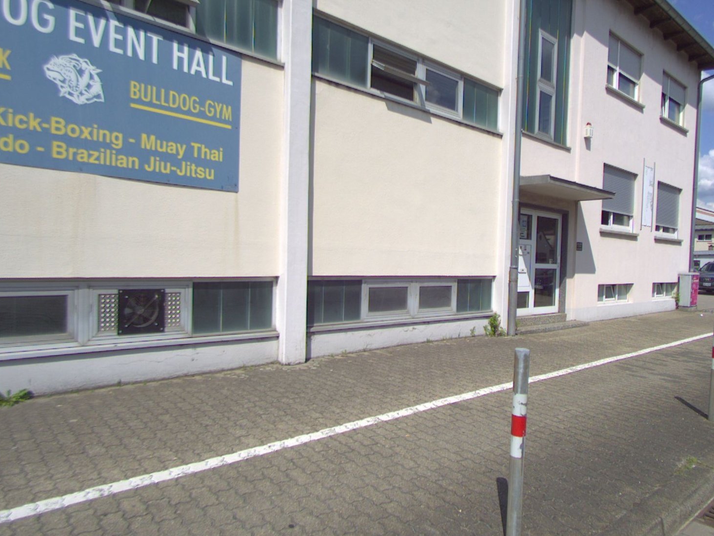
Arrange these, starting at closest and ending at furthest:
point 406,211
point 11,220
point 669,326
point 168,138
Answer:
point 11,220 → point 168,138 → point 406,211 → point 669,326

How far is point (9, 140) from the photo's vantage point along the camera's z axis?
4319 mm

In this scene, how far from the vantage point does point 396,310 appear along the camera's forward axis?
7.11m

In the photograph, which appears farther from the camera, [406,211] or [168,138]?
[406,211]

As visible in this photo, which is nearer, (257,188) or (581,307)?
(257,188)

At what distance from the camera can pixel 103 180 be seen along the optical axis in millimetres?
4781

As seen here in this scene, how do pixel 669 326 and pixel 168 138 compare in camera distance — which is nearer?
pixel 168 138

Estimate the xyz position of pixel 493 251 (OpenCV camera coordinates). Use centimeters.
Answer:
(241, -27, 838)

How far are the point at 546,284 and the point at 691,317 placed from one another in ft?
14.8

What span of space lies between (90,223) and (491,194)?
6.07 m

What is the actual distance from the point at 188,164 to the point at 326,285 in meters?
2.17

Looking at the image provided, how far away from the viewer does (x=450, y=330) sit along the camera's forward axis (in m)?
7.76

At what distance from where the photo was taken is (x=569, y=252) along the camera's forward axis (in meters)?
10.1

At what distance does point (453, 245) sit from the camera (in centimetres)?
779

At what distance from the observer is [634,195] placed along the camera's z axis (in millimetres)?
12005

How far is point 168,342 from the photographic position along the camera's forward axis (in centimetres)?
514

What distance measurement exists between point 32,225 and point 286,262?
2439 mm

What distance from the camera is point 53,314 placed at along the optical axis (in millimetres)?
4585

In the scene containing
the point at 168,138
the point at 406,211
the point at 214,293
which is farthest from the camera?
the point at 406,211

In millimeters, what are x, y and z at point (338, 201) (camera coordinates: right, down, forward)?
(-237, -840, 6393)

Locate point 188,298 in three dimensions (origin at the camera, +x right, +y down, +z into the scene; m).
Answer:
(-1.80, 0.31, 5.34)

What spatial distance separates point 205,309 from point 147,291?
0.63 m

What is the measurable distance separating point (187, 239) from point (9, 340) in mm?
1724
